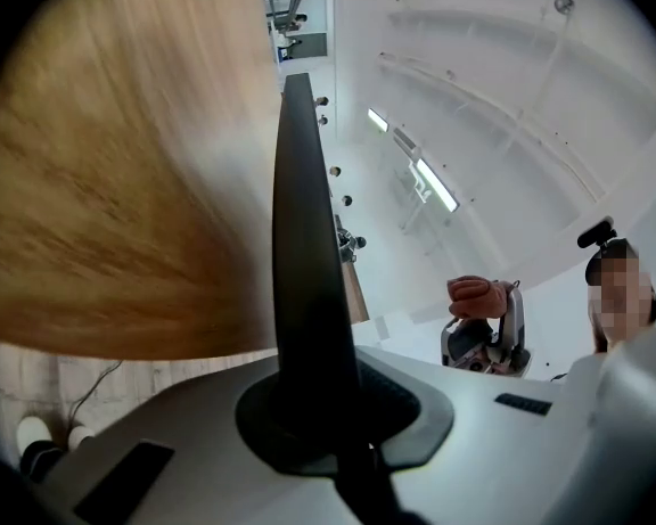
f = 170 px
[request] Please report the distance between the lens and the spot at [335, 198].
(a) 4.61 meters (b) 9.71 meters
[reply] a
[request] Estimate how far from the lens the spot at [371, 139] is.
(a) 2.89 meters (b) 4.90 meters
[reply] b
[request] I'd like the distance from the camera to the spot at [433, 350].
(a) 9.27 meters (b) 5.11 meters (c) 2.82 meters
[reply] c
[request] Is the spot at [457, 251] at less than 1.5 meters from the camera?
(a) No (b) Yes
[reply] a
[request] Is distance camera to the spot at [431, 216] smaller than 8 meters?
(a) No (b) Yes
[reply] b
[request] How far away from the viewer does the spot at [386, 140] sit?
(a) 1.90 meters (b) 4.15 meters
[reply] b
